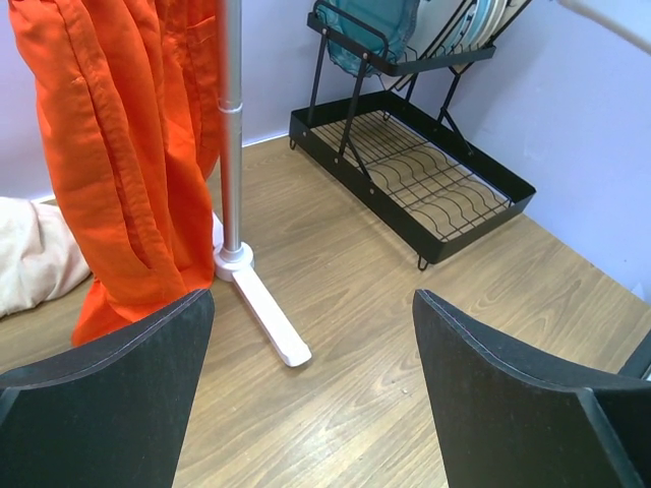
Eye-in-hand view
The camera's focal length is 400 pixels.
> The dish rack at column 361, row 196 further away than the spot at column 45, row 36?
yes
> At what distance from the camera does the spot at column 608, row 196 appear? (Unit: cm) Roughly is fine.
70 cm
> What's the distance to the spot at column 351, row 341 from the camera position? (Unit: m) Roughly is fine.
0.53 m
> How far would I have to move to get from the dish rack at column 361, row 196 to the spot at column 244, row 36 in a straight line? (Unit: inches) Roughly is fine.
13 in
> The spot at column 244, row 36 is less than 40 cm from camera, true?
no
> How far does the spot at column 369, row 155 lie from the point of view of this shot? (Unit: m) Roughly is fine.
0.82 m
